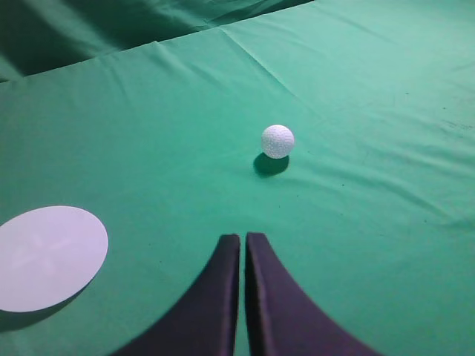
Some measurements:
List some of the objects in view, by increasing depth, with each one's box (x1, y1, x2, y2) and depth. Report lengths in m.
- white plate: [0, 206, 108, 312]; 0.357 m
- white ball: [261, 125, 295, 159]; 0.415 m

